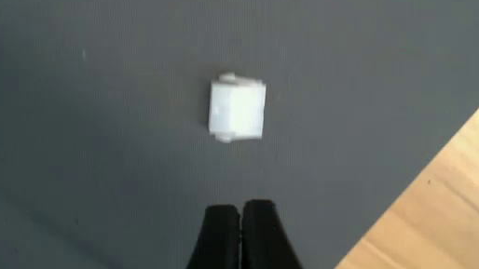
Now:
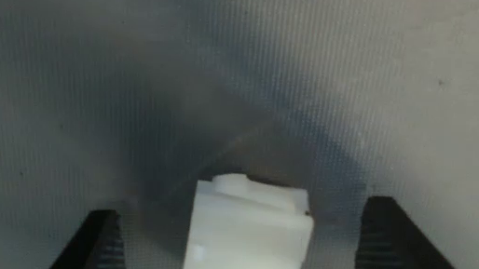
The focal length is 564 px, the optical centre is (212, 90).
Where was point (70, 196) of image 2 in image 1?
[152, 107]
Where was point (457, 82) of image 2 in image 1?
[323, 28]
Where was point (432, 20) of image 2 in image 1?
[307, 1]
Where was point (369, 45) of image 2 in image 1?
[283, 15]
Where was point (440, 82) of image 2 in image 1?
[316, 29]
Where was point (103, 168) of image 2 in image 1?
[168, 89]
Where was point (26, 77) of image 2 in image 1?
[132, 46]
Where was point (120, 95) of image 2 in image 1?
[175, 50]
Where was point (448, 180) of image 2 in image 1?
[329, 77]
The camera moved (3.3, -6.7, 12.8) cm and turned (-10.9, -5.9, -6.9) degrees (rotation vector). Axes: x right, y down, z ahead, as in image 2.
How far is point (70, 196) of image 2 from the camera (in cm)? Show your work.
In image 1: (152, 107)
Lens distortion: small
With the camera's turn undone = (152, 107) rotated by (10.9, 5.9, 6.9) degrees = (215, -5)
Parallax in y = -5 − 196 = -201 px
Pixels from centre = -5 − 90 = -95 px
Depth = (focal length × move down − pixels from centre × move ahead) ÷ parallax = (564 × (-6.7) − (-95) × 12.8) ÷ (-201) = (-3778.8 − (-1216)) ÷ (-201) = -2562.8 ÷ (-201) = 12.8 cm
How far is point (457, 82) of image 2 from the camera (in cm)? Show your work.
In image 1: (323, 28)
Lens distortion: small
With the camera's turn undone = (323, 28) rotated by (10.9, 5.9, 6.9) degrees = (404, -69)
Parallax in y = -69 − 82 = -151 px
Pixels from centre = -69 − 90 = -159 px
Depth = (focal length × move down − pixels from centre × move ahead) ÷ parallax = (564 × (-6.7) − (-159) × 12.8) ÷ (-151) = (-3778.8 − (-2035.2)) ÷ (-151) = -1743.6 ÷ (-151) = 11.5 cm
